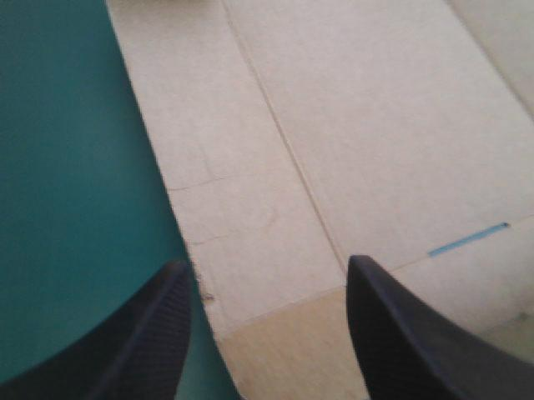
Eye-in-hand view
### How much left-right adjustment before the fingers are lined up with the box at (334, 124)? I need it in cm.
6 cm right

### For this image, determine the depth of the box at (334, 124). I need it in cm.
33 cm

